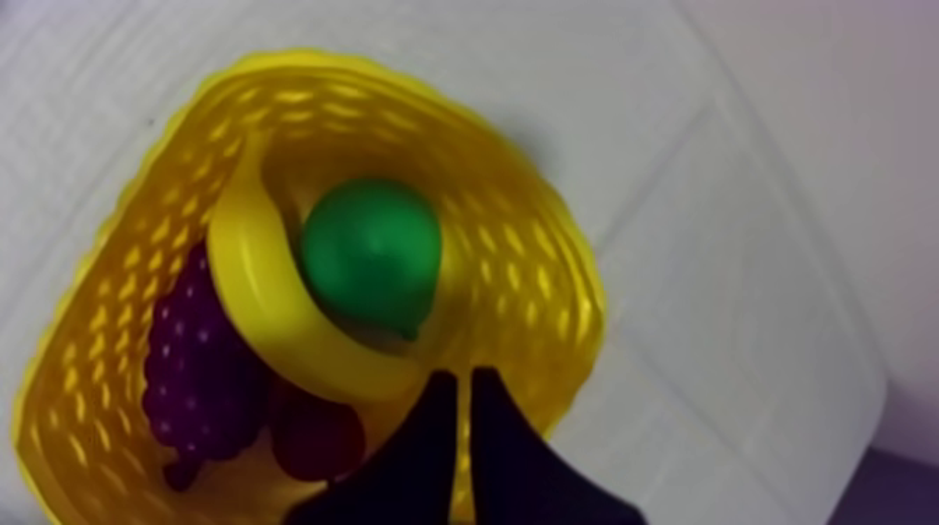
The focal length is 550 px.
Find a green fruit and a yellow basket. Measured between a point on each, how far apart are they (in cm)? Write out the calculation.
Green fruit: pixel (369, 243), depth ≈ 21.2 cm
Yellow basket: pixel (357, 119), depth ≈ 18.5 cm
Offset in the image plane ≈ 4.3 cm
Depth offset = 21.2 − 18.5 = 2.7 cm
Distance = √(offset in the image plane² + depth offset²) = √(4.3² + 2.7²) = 5.1 cm
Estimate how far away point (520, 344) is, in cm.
22.2
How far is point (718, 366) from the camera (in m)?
0.365
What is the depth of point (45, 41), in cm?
19.8
